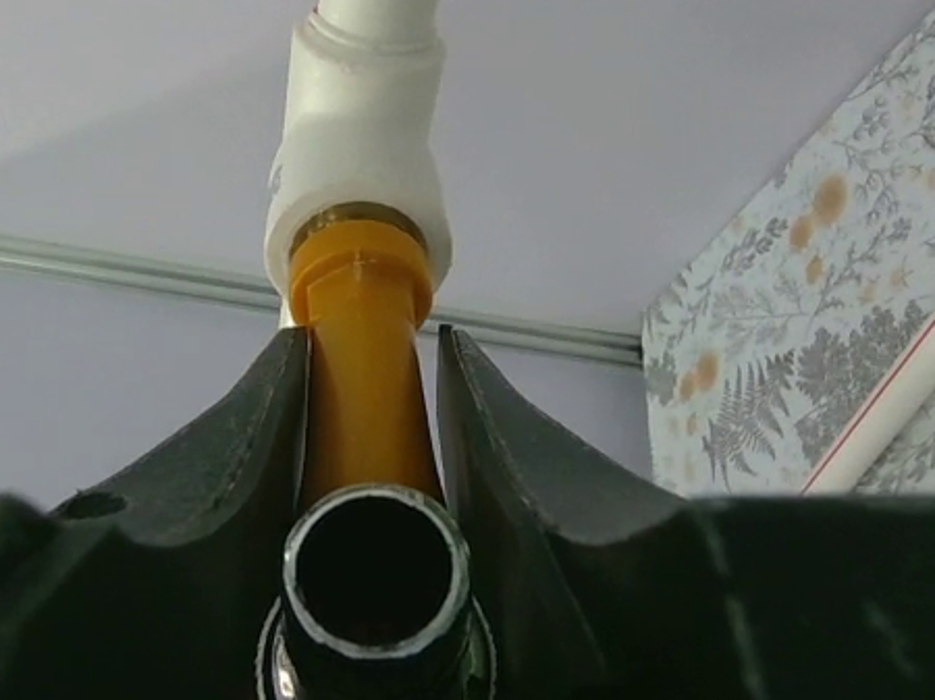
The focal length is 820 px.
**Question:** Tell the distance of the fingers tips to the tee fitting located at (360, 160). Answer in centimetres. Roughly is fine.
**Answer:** 4 centimeters

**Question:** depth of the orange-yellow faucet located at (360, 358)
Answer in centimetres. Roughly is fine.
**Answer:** 13 centimeters

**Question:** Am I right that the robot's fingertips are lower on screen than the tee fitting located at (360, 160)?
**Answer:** yes

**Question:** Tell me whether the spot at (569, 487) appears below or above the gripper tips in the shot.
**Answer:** below

